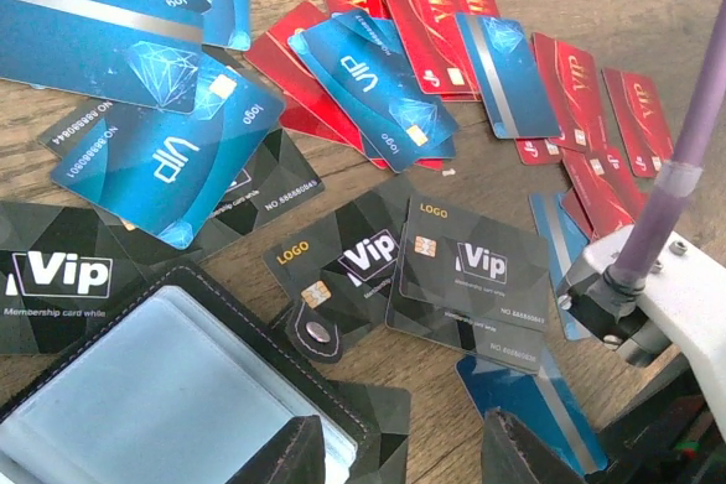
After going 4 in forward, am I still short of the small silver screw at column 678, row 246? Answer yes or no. No
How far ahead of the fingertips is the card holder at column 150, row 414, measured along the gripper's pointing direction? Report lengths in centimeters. 5.0 cm
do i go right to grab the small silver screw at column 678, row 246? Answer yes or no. Yes
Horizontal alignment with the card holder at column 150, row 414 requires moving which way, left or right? Left
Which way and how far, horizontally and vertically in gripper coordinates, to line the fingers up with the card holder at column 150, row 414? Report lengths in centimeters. 8.2 cm to the left, then 3.8 cm down
